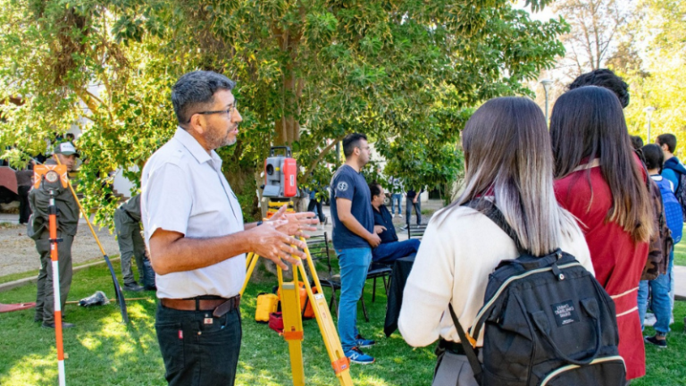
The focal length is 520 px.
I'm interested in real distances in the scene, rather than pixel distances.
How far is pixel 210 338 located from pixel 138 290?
20.4ft

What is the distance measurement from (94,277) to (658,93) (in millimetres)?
22934

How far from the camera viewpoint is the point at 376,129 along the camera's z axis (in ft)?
25.7

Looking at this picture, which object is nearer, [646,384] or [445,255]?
[445,255]

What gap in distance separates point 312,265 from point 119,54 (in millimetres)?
7086

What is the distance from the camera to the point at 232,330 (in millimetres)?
2301

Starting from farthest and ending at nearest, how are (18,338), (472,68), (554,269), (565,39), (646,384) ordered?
1. (565,39)
2. (472,68)
3. (18,338)
4. (646,384)
5. (554,269)

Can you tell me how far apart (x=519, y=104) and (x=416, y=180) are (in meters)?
6.64

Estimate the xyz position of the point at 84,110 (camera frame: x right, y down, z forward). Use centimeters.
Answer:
(-554, -177, 1123)

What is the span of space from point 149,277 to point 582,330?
24.6 feet

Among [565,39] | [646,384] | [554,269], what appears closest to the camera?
[554,269]

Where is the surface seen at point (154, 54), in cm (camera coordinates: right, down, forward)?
(-299, -219, 831)

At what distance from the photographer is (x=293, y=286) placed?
3.64m

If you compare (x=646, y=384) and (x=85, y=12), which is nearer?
(x=646, y=384)

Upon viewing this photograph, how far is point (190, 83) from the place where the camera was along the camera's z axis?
87.4 inches

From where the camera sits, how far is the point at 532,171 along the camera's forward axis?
163cm

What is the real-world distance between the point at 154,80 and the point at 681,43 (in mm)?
23885

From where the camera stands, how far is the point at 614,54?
30031 mm

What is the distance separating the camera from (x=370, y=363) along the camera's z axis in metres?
4.76

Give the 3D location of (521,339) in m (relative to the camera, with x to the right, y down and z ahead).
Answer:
(0.48, 0.40, 1.43)

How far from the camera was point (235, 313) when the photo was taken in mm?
2350

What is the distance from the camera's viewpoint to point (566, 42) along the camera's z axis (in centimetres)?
3025

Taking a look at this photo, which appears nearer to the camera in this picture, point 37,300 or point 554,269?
point 554,269
